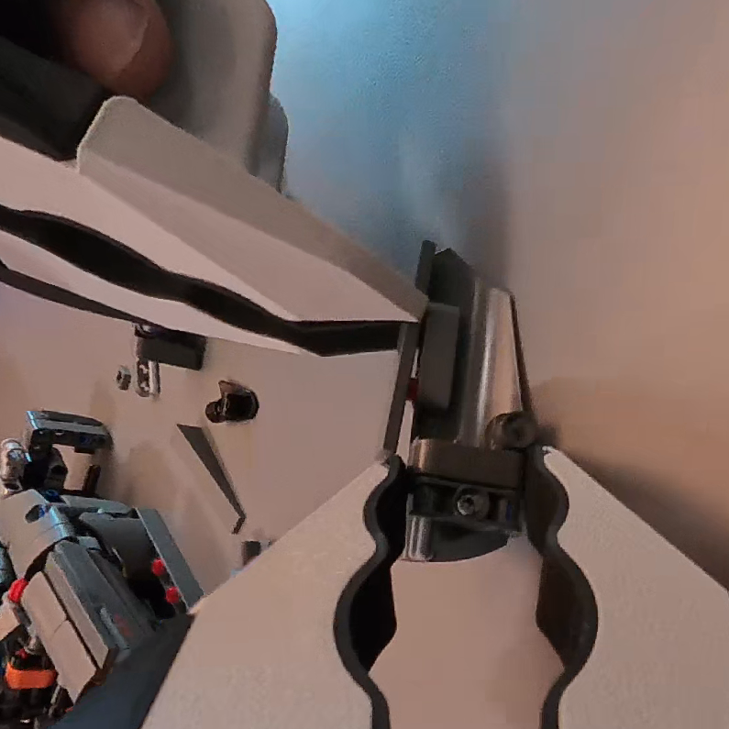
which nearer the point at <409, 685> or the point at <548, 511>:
the point at <548, 511>
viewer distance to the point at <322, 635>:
0.086 metres
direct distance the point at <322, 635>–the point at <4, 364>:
0.480 metres
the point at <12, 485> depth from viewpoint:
0.325 metres
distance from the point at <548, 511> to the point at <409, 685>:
0.076 metres
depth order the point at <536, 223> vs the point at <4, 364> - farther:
the point at <4, 364>
